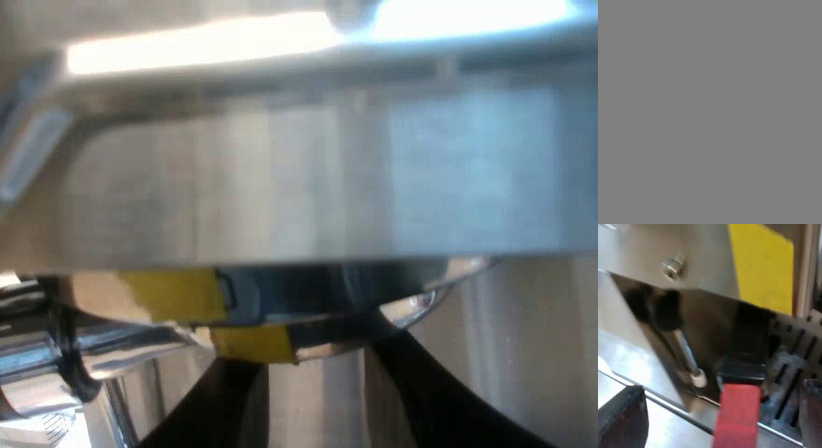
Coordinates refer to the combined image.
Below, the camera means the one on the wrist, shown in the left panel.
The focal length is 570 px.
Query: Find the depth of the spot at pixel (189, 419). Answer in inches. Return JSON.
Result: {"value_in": 2.9}
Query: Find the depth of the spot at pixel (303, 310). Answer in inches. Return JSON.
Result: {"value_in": 3.1}
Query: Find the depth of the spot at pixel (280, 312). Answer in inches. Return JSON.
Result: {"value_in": 3.1}
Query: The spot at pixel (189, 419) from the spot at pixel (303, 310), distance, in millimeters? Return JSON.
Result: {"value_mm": 20}
